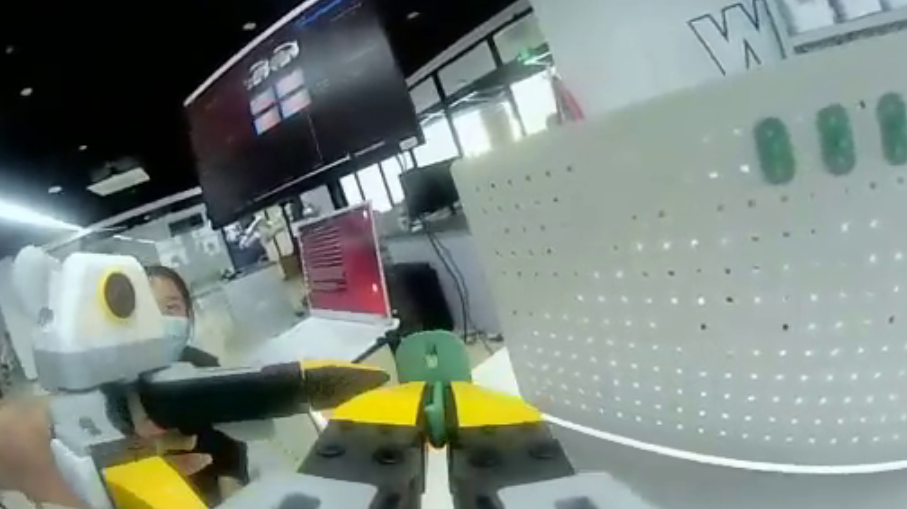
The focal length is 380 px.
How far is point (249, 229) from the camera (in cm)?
465.7
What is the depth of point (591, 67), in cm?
251.4
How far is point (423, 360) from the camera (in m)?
0.13
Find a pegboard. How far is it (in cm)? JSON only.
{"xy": [693, 306], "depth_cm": 25.5}
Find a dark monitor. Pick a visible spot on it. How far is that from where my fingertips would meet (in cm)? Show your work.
Where the fingertips would meet: at (463, 360), depth ≈ 12.8 cm
Dark monitor: at (431, 189), depth ≈ 313.5 cm
Forward = object depth − fingertip depth = 313.5 − 12.8 = 300.7 cm
Right of the fingertips ≈ -1.7 cm
Down from the fingertips ≈ -18.0 cm
Distance = √(forward² + right² + down²) = √(300.7² + (-1.7)² + (-18.0)²) = 301.2 cm
